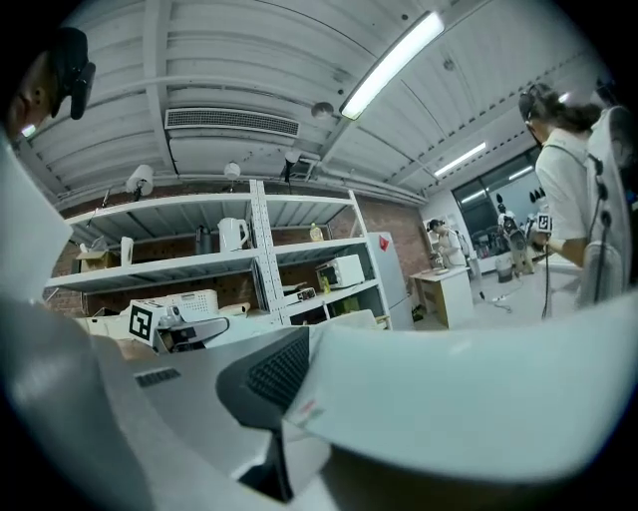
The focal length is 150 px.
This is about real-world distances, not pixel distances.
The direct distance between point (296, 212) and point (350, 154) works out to 154 cm.
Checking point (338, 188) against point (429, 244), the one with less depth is point (338, 188).
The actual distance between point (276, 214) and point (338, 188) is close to 135 cm.
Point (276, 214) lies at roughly 139 cm from the camera.
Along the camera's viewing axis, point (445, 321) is 163 cm out.
